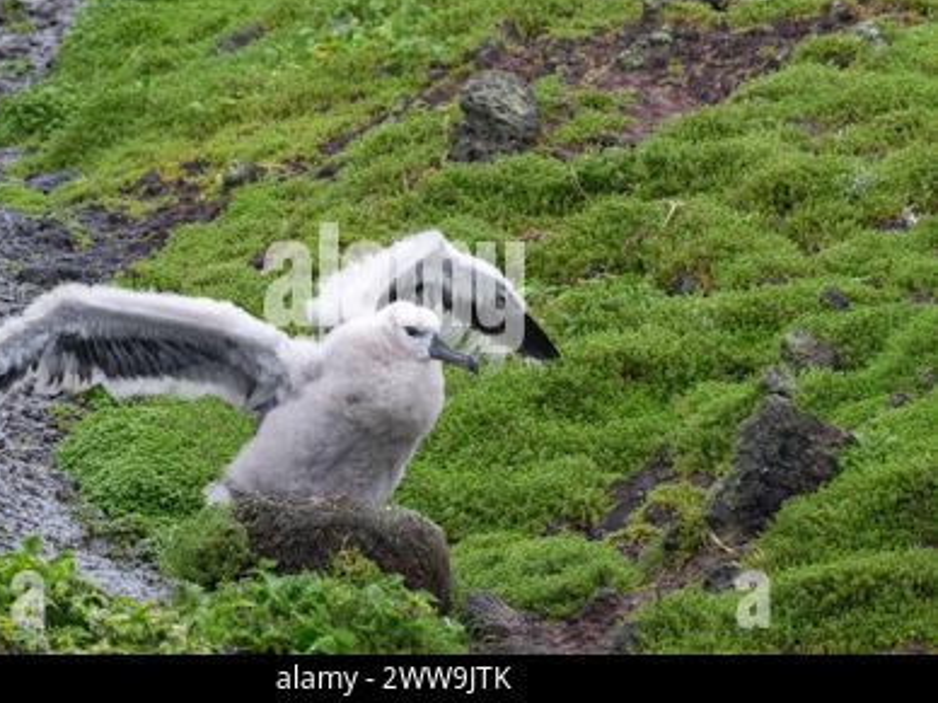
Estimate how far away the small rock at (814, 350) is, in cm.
1465.6
